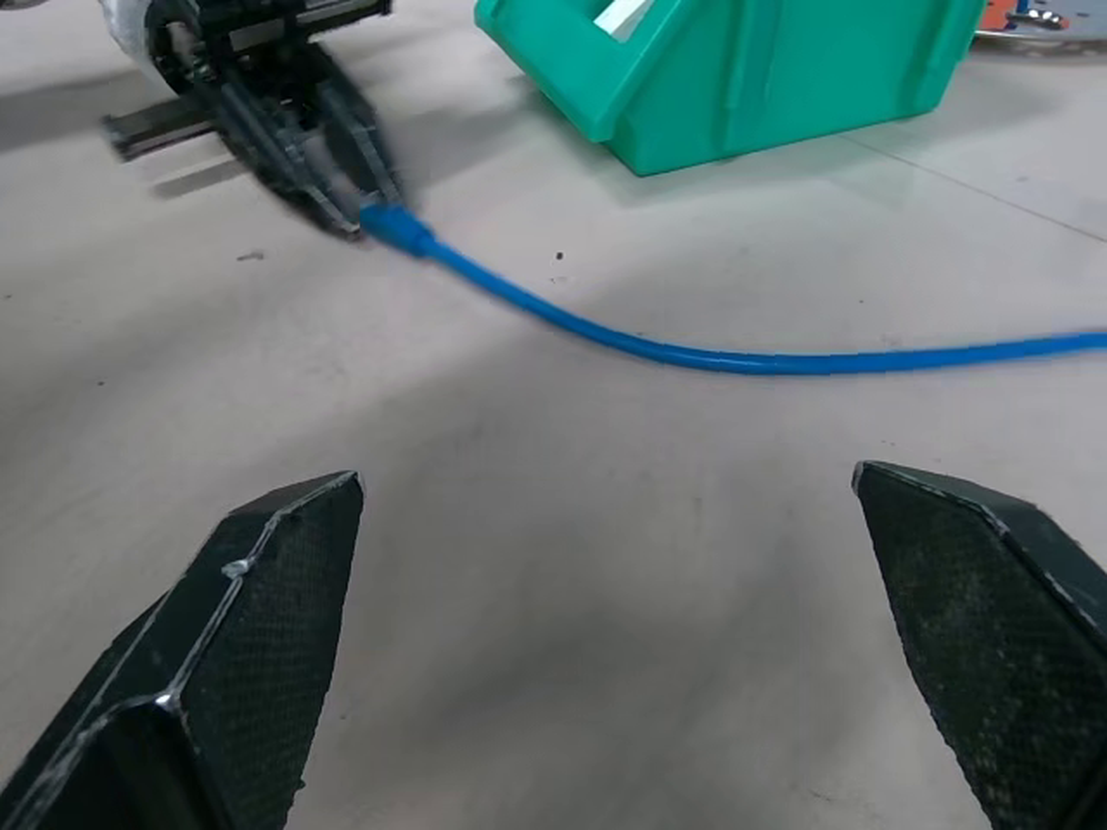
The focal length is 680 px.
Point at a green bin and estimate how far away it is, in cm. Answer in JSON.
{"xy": [713, 78], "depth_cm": 21.6}
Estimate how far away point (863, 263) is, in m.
0.20
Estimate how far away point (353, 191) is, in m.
0.23
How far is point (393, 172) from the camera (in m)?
0.23
